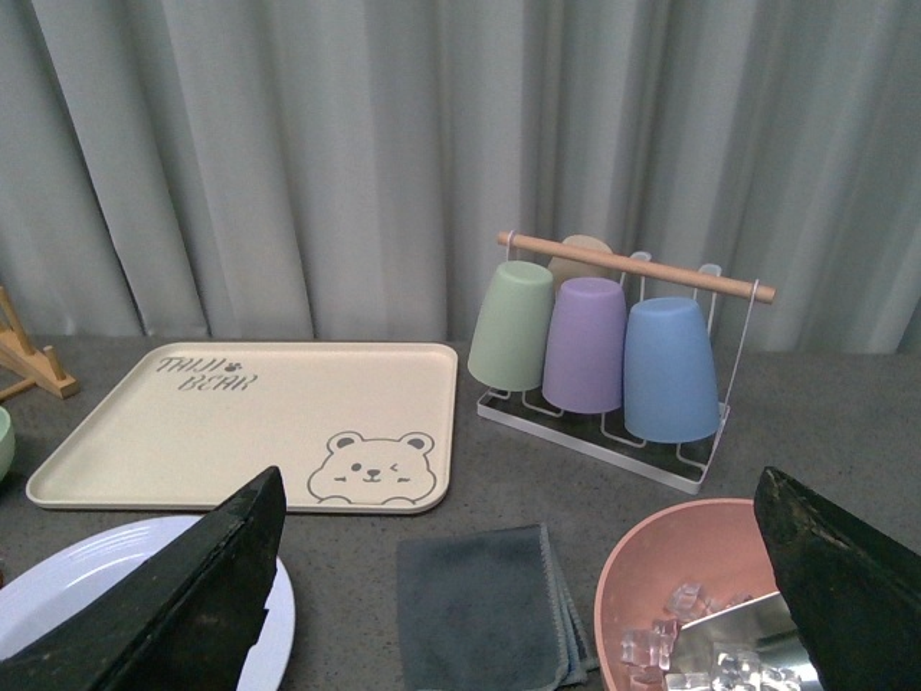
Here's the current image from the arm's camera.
Forward distance along the gripper's pointing direction, fingertips to the plate seen at (59,586)?
Options: 37.6 cm | 18.9 cm
Answer:
18.9 cm
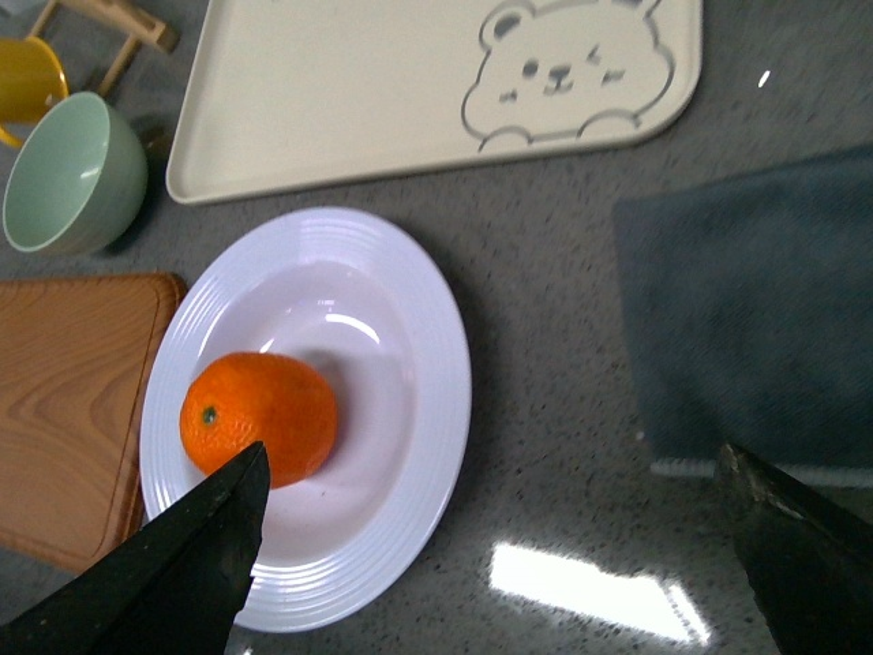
Forward distance along the gripper's pointing direction, fingertips to the grey cloth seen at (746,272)?
Options: 20.1 cm | 13.0 cm
Answer:
13.0 cm
